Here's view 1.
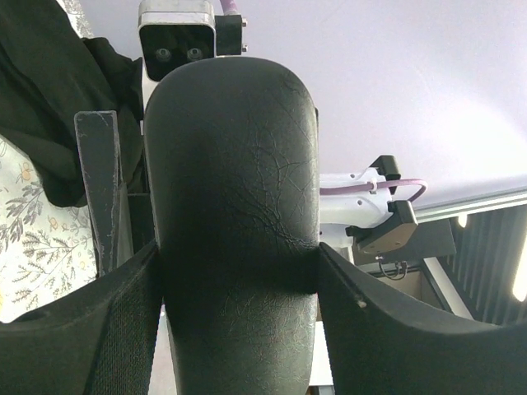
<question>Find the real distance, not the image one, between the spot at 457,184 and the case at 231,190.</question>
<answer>about 90.4 centimeters</answer>
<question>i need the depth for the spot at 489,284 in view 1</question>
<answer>about 379.0 centimeters</answer>
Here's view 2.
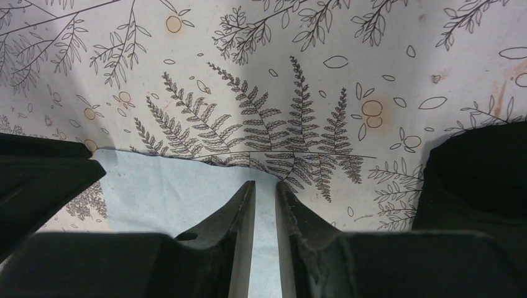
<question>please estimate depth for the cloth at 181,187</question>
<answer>about 17.5 centimeters</answer>
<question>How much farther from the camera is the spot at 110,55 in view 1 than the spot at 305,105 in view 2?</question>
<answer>36.2 centimeters</answer>
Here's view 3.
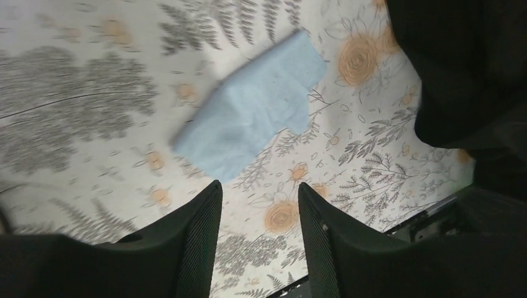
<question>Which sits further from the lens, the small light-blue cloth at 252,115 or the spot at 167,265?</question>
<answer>the small light-blue cloth at 252,115</answer>
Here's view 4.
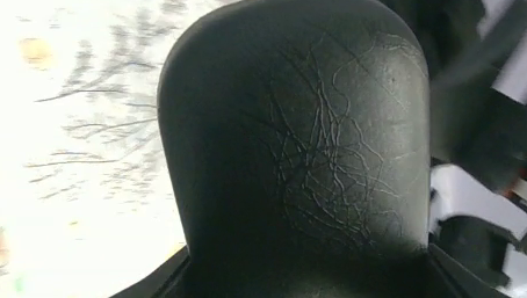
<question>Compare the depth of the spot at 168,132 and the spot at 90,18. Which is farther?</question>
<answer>the spot at 90,18</answer>
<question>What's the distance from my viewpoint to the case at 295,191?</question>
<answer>about 10.8 centimeters</answer>
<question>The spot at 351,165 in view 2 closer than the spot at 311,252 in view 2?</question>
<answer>no</answer>
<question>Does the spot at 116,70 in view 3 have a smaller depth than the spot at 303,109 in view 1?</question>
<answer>no</answer>
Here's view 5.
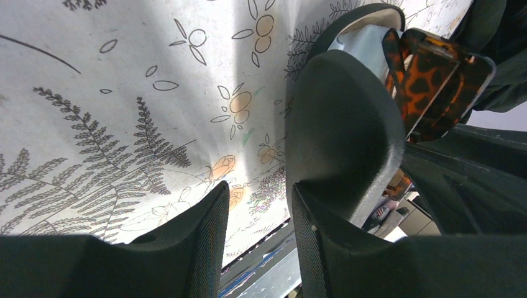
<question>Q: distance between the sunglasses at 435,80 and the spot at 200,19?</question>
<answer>about 10.9 centimeters</answer>
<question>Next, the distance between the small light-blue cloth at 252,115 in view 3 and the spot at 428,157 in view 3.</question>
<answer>about 23.5 centimeters</answer>
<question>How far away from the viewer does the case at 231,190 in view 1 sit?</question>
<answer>about 10.2 centimeters</answer>
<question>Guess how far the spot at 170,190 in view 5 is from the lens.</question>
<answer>about 13.8 centimeters</answer>
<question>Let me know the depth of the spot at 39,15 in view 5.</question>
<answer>about 6.4 centimeters</answer>
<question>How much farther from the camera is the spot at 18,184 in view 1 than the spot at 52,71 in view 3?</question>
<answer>18.4 centimeters</answer>
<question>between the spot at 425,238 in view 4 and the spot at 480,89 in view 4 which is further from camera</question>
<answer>the spot at 480,89 in view 4</answer>
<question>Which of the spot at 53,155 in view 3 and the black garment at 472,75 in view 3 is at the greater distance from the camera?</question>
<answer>the black garment at 472,75 in view 3</answer>
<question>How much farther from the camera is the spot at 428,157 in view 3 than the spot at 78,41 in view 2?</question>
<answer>16.9 centimeters</answer>
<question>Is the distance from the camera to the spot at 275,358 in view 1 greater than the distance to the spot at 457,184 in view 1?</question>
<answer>no</answer>
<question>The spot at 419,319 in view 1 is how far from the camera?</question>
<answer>about 7.1 centimeters</answer>
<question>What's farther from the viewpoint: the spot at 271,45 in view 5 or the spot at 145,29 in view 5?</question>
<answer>the spot at 271,45 in view 5</answer>
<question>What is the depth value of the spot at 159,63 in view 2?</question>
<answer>about 14.5 centimeters</answer>
